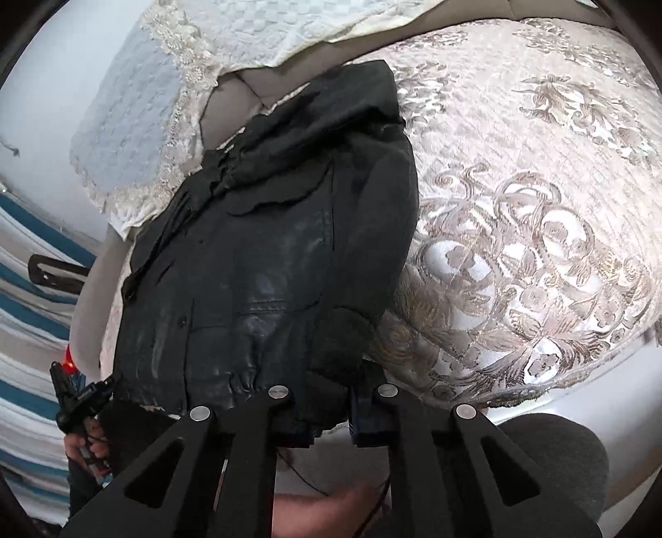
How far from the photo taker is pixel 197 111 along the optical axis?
424mm

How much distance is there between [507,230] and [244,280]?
0.184m

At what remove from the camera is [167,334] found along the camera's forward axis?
24.5 centimetres

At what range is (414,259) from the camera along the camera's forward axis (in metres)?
0.138

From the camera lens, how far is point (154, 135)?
17.12 inches

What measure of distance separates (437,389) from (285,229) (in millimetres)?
152

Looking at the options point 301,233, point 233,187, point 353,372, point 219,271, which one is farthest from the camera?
point 233,187

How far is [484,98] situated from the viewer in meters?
0.152

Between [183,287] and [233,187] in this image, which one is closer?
[183,287]

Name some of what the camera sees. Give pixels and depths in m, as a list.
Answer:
- quilted cover (538, 207): 0.103 m
- jacket (273, 257): 0.183 m

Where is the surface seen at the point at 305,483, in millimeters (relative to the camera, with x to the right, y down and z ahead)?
(-56, 488, 446)

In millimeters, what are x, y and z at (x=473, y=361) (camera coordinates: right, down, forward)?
(72, 43, 107)

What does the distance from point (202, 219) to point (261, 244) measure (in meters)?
0.186

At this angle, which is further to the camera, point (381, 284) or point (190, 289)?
point (190, 289)

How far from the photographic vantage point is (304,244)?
0.556ft

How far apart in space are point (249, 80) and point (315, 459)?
2.887ft

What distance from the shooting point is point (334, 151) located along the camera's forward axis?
20.3cm

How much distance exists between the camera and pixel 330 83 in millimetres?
255
